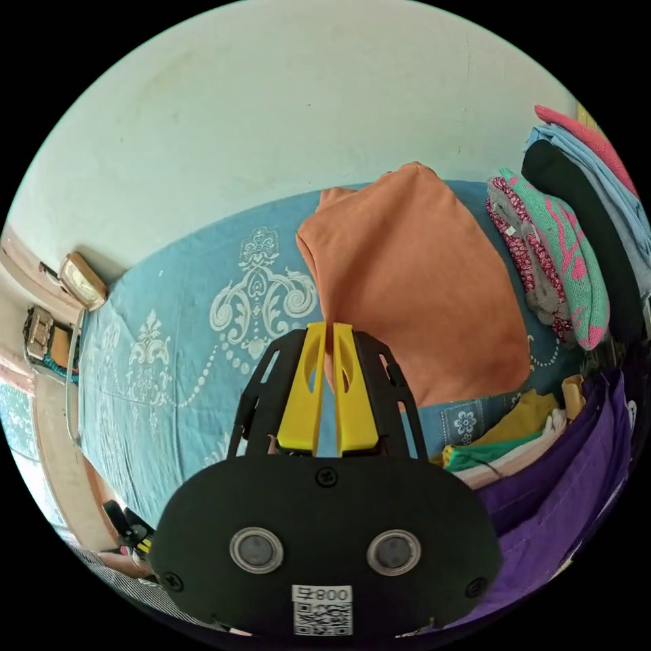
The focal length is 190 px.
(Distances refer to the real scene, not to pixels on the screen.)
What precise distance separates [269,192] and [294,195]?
0.283 feet

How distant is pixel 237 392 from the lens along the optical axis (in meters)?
0.360

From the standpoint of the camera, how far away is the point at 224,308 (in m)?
0.439

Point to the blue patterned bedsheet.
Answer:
[170, 353]

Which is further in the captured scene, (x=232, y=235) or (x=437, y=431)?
(x=232, y=235)

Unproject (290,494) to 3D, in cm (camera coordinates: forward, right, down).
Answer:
(4.1, -1.1, 4.5)

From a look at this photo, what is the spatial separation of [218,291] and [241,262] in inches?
4.01

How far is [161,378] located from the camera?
42.1 centimetres

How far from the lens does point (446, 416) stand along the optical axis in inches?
11.38

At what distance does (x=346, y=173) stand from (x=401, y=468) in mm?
688

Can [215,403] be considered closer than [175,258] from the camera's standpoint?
Yes

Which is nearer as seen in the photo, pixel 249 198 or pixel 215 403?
pixel 215 403

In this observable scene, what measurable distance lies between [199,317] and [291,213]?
1.310 ft

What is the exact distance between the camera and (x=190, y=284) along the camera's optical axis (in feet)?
1.613

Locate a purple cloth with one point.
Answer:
[563,474]

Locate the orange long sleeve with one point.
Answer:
[413,285]

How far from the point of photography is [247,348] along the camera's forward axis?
39.4 centimetres

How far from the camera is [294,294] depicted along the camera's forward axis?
0.412 metres

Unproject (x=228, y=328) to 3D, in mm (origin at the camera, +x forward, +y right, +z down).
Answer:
(419, -243, -10)

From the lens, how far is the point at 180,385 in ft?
1.322
